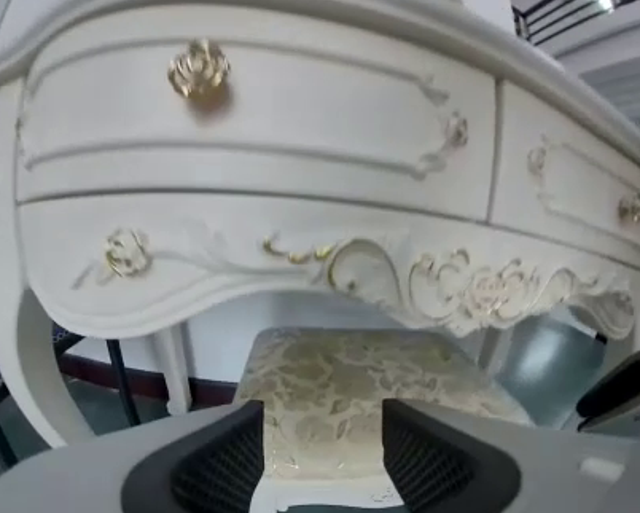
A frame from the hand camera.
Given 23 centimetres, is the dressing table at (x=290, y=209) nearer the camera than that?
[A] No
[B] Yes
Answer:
[B]
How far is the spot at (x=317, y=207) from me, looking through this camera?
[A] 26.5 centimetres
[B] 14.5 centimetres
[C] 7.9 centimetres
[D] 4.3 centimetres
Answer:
[B]
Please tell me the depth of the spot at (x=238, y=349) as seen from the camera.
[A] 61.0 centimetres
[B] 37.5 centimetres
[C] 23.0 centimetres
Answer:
[A]
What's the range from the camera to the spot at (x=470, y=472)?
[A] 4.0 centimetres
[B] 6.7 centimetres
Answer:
[A]
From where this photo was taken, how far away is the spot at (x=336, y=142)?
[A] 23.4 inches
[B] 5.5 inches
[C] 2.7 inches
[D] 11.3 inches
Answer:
[B]
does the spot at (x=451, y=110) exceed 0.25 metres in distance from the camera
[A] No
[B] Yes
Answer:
[A]
